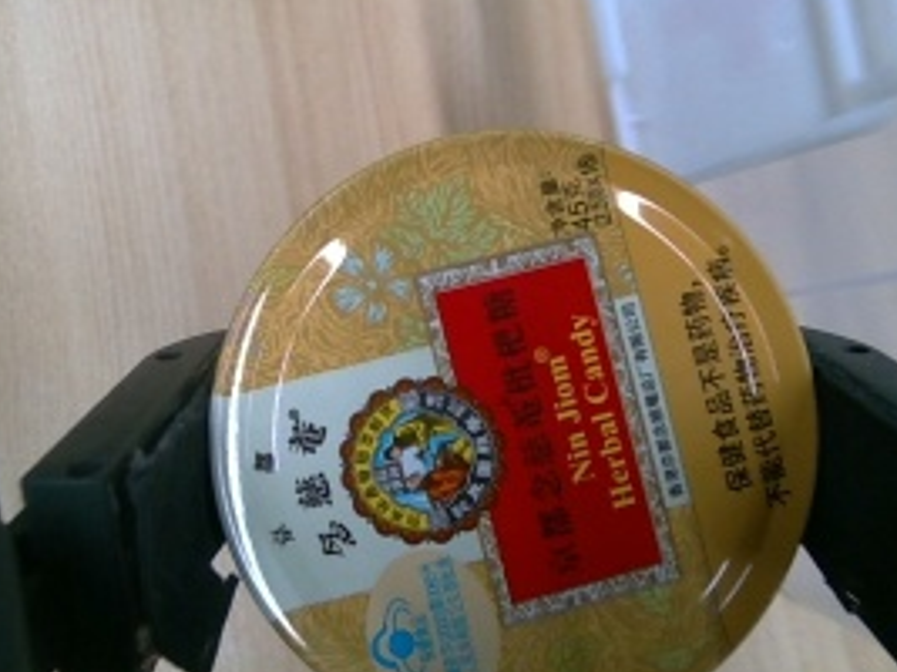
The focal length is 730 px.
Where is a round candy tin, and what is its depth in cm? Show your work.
Pixel: (515, 411)
Edge pixels: (213, 425), (814, 425)
Span in the image = 814 - 213 = 601 px
Actual span ~ 6.5 cm
Depth = focal length * actual span / span in the image = 730 * 6.5 / 601 = 7.9 cm
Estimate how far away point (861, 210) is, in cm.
21.5
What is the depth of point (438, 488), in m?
0.076
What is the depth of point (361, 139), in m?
0.198
